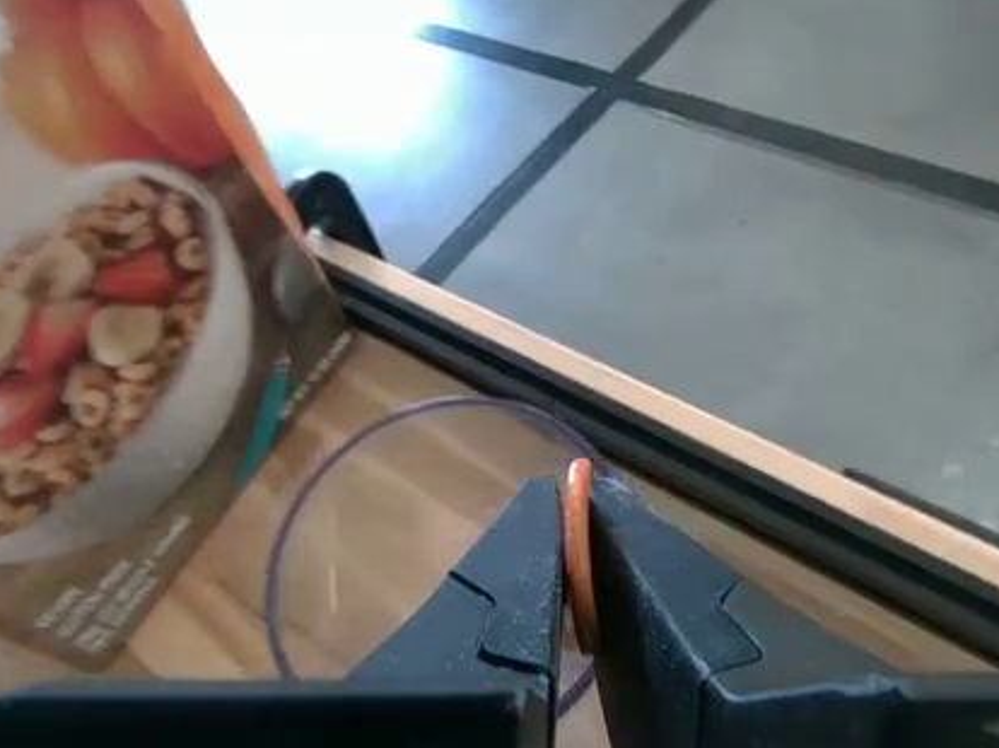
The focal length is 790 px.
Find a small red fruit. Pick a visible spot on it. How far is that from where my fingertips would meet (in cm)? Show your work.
Where the fingertips would meet: at (585, 523), depth ~ 10.9 cm
Small red fruit: at (138, 281), depth ~ 30.2 cm
Ahead = object depth - fingertip depth = 30.2 - 10.9 = 19.3 cm
Right of the fingertips ~ -15.4 cm
Down from the fingertips ~ -6.0 cm
Straight-line distance = sqrt(ahead**2 + right**2 + down**2) = sqrt(19.3**2 + (-15.4)**2 + (-6.0)**2) = 25.4 cm
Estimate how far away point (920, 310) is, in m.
1.33
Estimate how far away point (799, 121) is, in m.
1.66
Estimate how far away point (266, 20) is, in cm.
246.3
